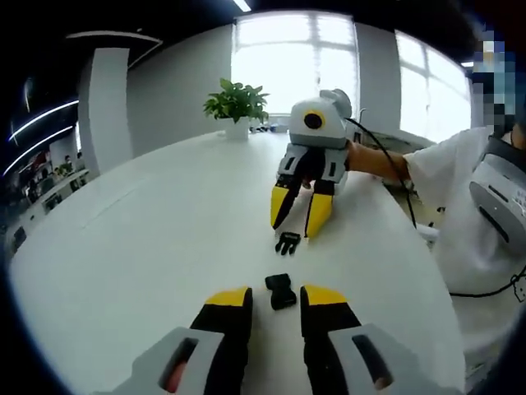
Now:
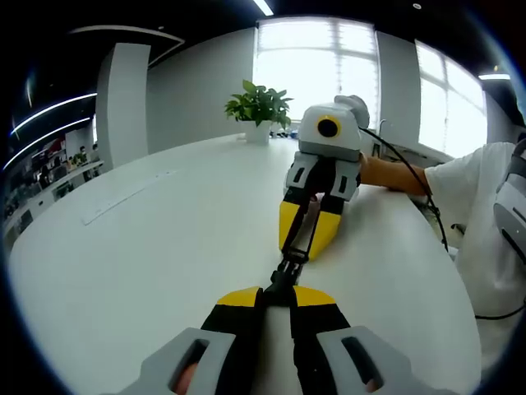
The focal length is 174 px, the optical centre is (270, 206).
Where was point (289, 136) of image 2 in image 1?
[269, 130]
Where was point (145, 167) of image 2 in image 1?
[131, 171]
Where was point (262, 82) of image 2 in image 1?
[241, 79]
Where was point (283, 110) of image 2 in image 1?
[259, 105]
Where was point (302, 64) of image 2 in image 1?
[280, 59]
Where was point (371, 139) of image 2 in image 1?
[354, 128]
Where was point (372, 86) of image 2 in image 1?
[351, 77]
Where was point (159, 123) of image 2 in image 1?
[141, 127]
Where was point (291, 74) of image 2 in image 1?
[269, 69]
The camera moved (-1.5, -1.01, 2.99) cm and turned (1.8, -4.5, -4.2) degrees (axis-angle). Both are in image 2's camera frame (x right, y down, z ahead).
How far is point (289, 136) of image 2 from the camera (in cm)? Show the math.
Match in image 1: (269, 130)
Lens distortion: too large to triangulate
Depth ≈ 131.4 cm
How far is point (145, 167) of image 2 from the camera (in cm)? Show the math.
Match in image 1: (131, 171)
Lens distortion: too large to triangulate
Depth ≈ 50.8 cm
